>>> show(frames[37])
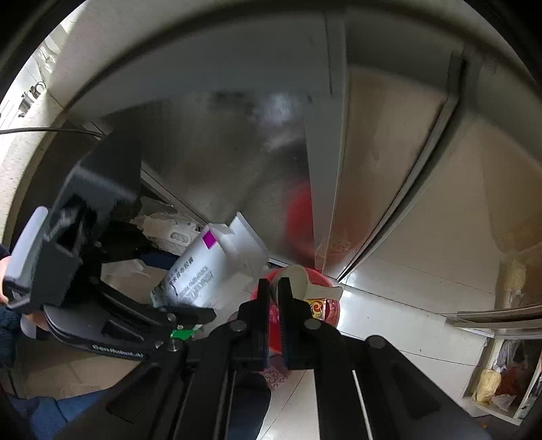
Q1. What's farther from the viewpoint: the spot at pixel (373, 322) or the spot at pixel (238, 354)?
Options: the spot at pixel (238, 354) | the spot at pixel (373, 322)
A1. the spot at pixel (373, 322)

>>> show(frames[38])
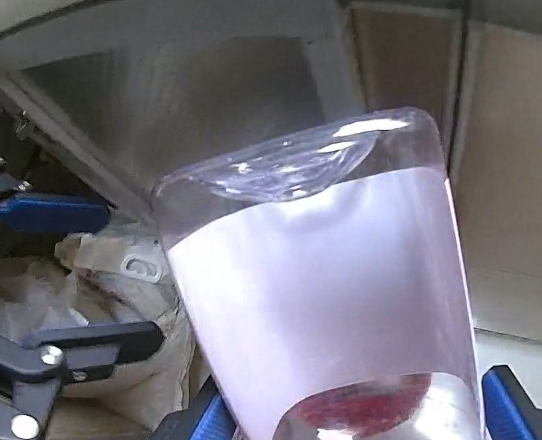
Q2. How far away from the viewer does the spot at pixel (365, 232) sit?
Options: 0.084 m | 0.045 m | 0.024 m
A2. 0.084 m

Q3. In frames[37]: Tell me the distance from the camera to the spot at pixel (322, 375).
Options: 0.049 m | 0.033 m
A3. 0.049 m

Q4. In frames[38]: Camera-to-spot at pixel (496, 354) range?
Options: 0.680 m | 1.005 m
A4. 0.680 m

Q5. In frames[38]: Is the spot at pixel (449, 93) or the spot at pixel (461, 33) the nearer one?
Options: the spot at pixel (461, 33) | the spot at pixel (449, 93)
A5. the spot at pixel (461, 33)

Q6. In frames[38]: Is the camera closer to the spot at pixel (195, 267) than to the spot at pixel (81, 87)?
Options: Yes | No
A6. Yes

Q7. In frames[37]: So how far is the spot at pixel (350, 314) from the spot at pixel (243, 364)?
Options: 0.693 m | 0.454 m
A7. 0.693 m

